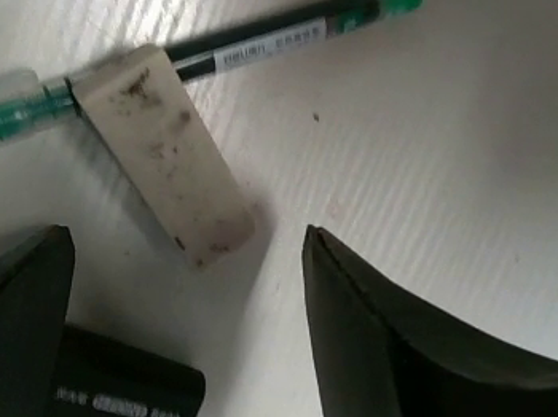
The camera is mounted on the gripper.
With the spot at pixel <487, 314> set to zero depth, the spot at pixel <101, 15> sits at -0.067 metres.
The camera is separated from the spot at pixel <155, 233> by 0.155 metres.
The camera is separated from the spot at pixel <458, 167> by 0.187 metres.
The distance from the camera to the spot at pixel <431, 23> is 0.172 metres.
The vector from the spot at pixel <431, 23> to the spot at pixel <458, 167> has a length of 0.043 metres.
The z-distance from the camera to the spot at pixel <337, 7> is 0.156 metres.
